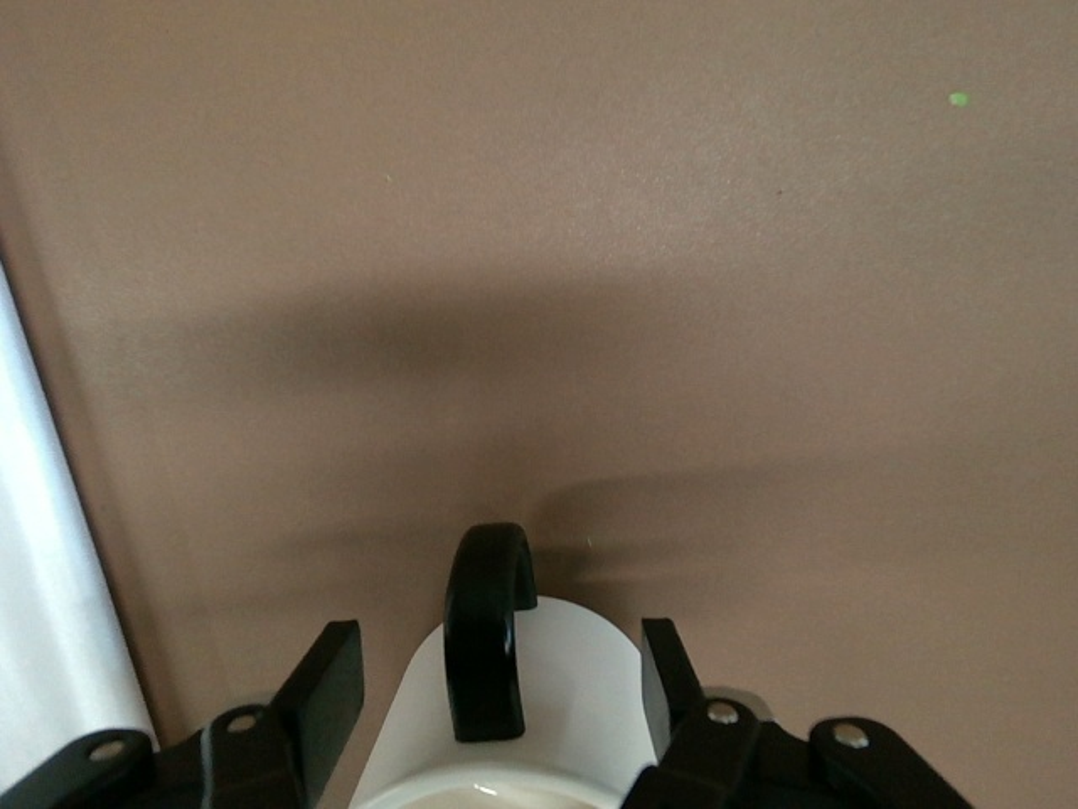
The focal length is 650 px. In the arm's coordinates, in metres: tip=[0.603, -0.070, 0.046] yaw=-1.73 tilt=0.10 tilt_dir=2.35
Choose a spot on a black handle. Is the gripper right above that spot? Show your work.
Black handle: at (489, 631)
Spot straight below the gripper: (500, 644)
Gap right in the image ≈ 0.000 m
Gap up in the image ≈ 0.012 m
Image right, in the arm's axes = (cos(yaw), sin(yaw)) = (cos(-1.73), sin(-1.73)) = (-0.159, -0.987)
Image up, in the arm's axes = (-sin(yaw), cos(yaw)) = (0.987, -0.159)
Move = gap right × image right + gap up × image up = 0.000 × (-0.159, -0.987) + 0.012 × (0.987, -0.159) = (0.012, -0.002) m
Target = tip + move = (0.603, -0.070) + (0.012, -0.002) = (0.615, -0.072) m
Length of the move = √(0.012² + (-0.002)²) = 0.012 m
Lined up (within 0.02 m)? 0.012 < 0.02, so yes
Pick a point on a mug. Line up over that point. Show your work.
Mug: at (571, 708)
Spot straight below the gripper: (500, 644)
Gap right in the image ≈ 0.018 m
Gap up in the image ≈ -0.020 m
Image right, in the arm's axes = (cos(yaw), sin(yaw)) = (cos(-1.73), sin(-1.73)) = (-0.159, -0.987)
Image up, in the arm's axes = (-sin(yaw), cos(yaw)) = (0.987, -0.159)
Move = gap right × image right + gap up × image up = 0.018 × (-0.159, -0.987) + (-0.020) × (0.987, -0.159) = (-0.023, -0.015) m
Target = tip + move = (0.603, -0.070) + (-0.023, -0.015) = (0.580, -0.085) m
Length of the move = √((-0.023)² + (-0.015)²) = 0.027 m
Already lined up (within 0.02 m)? 0.027 ≥ 0.02, so no
